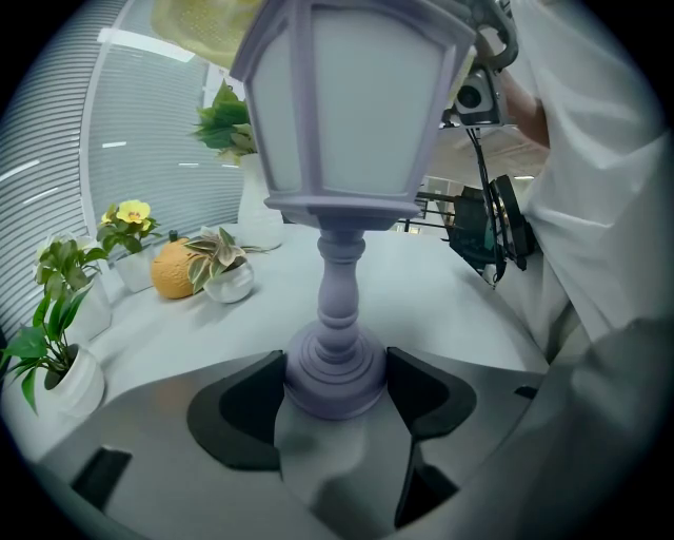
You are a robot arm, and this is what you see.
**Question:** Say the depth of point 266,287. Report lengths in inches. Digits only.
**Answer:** 8.0

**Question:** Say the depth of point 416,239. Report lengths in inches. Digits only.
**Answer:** 17.1

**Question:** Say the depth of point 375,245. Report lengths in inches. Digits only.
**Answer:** 14.8

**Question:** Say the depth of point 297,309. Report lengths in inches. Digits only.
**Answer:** 6.6

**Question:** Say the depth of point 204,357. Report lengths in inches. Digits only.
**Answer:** 4.0

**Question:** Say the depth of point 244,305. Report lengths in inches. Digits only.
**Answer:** 6.6

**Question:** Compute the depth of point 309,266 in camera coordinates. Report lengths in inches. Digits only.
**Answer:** 10.4

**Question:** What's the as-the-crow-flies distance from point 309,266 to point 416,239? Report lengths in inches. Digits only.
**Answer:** 13.3

